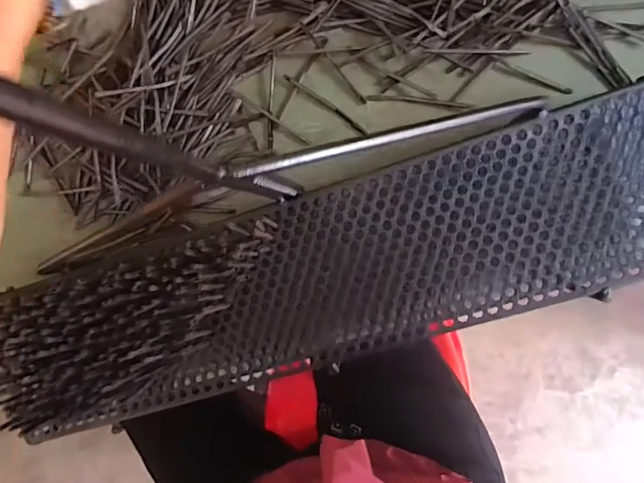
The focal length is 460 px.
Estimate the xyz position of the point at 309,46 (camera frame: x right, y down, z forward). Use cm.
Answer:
(-1.2, -18.5, 44.3)

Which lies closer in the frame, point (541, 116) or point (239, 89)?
point (541, 116)

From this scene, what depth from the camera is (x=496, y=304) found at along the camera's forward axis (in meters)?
0.37

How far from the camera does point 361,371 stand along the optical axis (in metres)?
0.52

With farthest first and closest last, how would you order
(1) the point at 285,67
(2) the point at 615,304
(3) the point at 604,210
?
(2) the point at 615,304
(1) the point at 285,67
(3) the point at 604,210

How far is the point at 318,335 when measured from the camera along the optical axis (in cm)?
38.7

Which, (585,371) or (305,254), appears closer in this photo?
(305,254)

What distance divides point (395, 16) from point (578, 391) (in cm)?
101.2

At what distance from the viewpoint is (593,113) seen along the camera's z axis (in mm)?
357

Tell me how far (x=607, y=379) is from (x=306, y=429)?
31.28 inches

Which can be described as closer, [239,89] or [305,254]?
[305,254]

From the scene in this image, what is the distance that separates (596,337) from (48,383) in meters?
1.08

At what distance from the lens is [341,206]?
37.9cm

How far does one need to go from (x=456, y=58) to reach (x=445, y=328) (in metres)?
0.25

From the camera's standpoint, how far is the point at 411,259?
373 millimetres

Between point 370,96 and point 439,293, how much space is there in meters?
0.20

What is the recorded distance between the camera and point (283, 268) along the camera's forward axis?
0.39m

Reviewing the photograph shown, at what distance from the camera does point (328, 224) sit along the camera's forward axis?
1.252 ft

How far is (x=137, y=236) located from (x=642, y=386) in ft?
3.87

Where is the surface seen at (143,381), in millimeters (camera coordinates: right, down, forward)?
(-148, 116, 376)

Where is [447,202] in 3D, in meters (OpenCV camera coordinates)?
(0.098, -0.031, 0.371)

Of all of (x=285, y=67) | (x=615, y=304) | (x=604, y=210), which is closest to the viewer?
(x=604, y=210)

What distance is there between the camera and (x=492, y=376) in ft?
3.52
